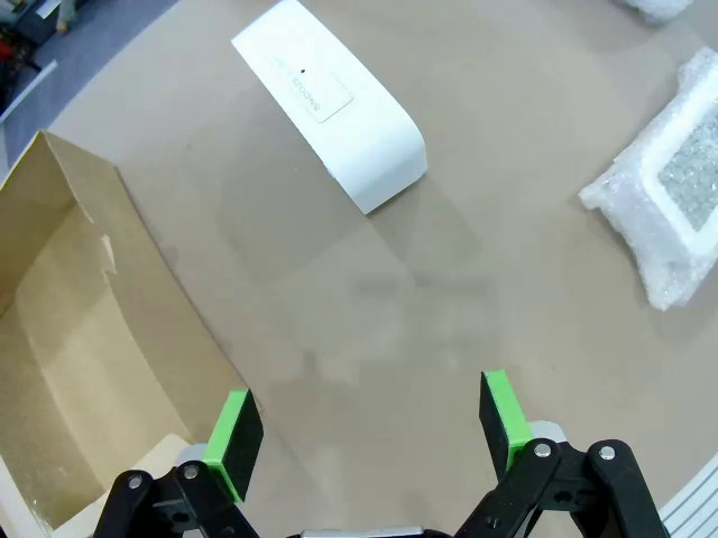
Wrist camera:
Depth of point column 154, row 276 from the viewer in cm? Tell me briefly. Somewhere near 24.4cm.
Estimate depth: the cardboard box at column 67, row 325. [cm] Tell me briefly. Around 28.6cm.
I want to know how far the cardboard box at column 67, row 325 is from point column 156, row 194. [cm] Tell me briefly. 14.2cm or so.
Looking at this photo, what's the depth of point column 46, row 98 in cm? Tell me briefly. Close to 158.4cm.
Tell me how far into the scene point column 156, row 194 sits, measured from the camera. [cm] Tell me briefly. Around 28.4cm.
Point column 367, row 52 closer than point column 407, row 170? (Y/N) N
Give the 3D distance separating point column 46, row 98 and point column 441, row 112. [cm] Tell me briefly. 237.2cm or so.
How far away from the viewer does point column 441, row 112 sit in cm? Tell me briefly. Maybe 25.6cm.
